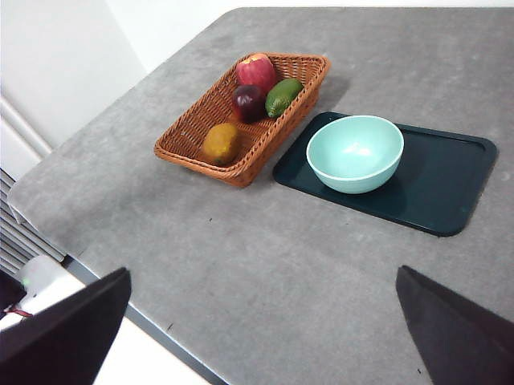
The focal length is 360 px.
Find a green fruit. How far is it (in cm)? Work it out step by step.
Position in the image: (283, 95)
Edges: (266, 112), (296, 79)
Span in the image = sqrt((296 - 266)^2 + (112 - 79)^2) = 45 px
Actual span: about 7.2 cm
Distance = focal length * actual span / span in the image = 360 * 7.2 / 45 = 57.6 cm
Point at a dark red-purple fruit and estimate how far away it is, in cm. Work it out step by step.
Position in the image: (247, 102)
Edges: (248, 85), (248, 123)
Span in the image = 123 - 85 = 38 px
Actual span: about 6.2 cm
Distance = focal length * actual span / span in the image = 360 * 6.2 / 38 = 58.7 cm
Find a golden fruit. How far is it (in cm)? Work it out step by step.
Position in the image: (221, 142)
Edges: (202, 144), (237, 144)
Span in the image = 237 - 202 = 35 px
Actual span: about 5.6 cm
Distance = focal length * actual span / span in the image = 360 * 5.6 / 35 = 57.6 cm
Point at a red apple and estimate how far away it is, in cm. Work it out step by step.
Position in the image: (258, 72)
Edges: (241, 84), (273, 65)
Span in the image = sqrt((273 - 241)^2 + (84 - 65)^2) = 37 px
Actual span: about 6.5 cm
Distance = focal length * actual span / span in the image = 360 * 6.5 / 37 = 63.2 cm
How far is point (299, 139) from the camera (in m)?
0.58
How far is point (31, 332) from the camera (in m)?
0.08
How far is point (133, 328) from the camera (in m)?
0.45
